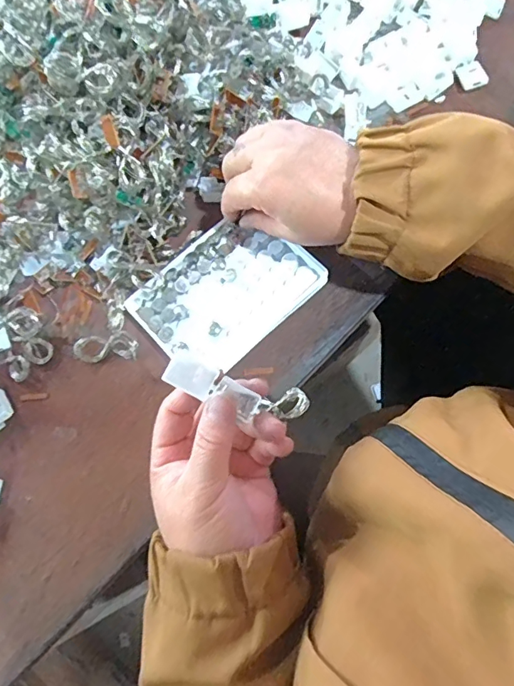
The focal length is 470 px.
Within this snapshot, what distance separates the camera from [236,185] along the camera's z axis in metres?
0.324

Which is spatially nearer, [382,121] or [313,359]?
[313,359]

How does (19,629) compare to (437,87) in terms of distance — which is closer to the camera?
(19,629)

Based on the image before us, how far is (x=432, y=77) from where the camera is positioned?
1.340 feet

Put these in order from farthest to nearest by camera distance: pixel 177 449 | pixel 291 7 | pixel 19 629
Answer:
pixel 291 7
pixel 19 629
pixel 177 449

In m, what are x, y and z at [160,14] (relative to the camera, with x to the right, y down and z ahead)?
(-0.078, -0.266, 0.384)

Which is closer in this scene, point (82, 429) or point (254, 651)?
point (254, 651)

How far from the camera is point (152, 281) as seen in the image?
0.368 metres

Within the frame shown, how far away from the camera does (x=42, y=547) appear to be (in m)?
0.338

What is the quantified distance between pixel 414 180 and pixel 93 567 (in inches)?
12.85

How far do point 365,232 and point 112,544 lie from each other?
0.269 metres

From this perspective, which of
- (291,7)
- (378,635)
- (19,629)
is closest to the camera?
(378,635)

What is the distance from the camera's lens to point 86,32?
339mm

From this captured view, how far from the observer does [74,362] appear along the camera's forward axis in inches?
14.88

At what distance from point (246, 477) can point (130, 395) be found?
121 millimetres

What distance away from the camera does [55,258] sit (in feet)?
1.295

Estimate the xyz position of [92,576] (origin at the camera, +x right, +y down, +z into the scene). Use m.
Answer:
(-0.113, 0.161, 0.326)

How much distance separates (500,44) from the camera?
1.366ft

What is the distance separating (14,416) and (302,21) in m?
0.433

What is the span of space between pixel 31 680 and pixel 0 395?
2.013ft

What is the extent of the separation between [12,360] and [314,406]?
0.733 metres

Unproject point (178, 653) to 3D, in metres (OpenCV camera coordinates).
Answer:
(-0.039, 0.154, 0.235)

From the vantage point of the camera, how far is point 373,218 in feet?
0.927
